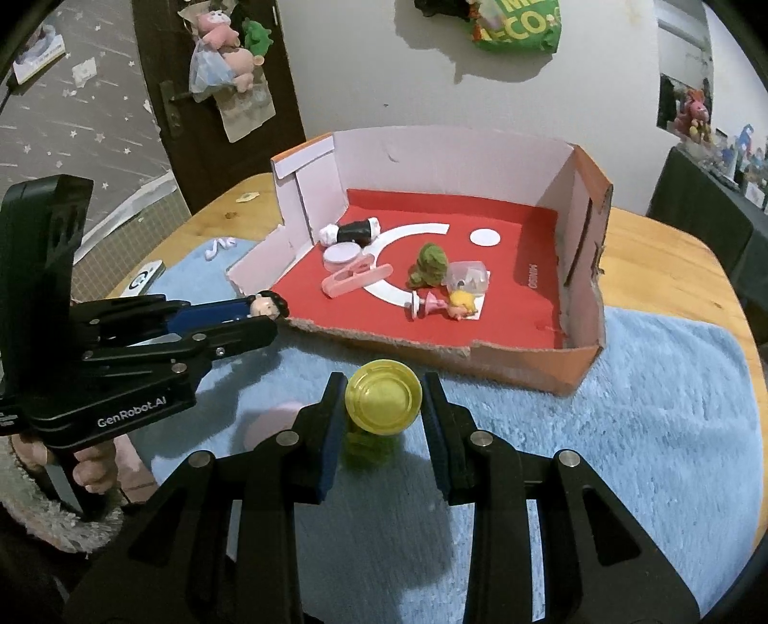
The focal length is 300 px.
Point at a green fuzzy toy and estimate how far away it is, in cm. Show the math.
Location: (430, 269)
Edge pixels: (420, 287), (440, 247)
Apparent span = sqrt((440 - 420)^2 + (287 - 247)^2) = 45 px
Actual span ≈ 3.7 cm
Distance from the camera = focal length * actual span / apparent span = 300 * 3.7 / 45 = 24.7 cm
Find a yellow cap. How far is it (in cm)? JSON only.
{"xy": [382, 397], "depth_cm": 11.4}
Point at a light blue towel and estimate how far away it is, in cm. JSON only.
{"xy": [369, 551], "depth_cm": 12.0}
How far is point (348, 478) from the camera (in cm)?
15.3
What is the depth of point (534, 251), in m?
0.266
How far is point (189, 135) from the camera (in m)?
0.871
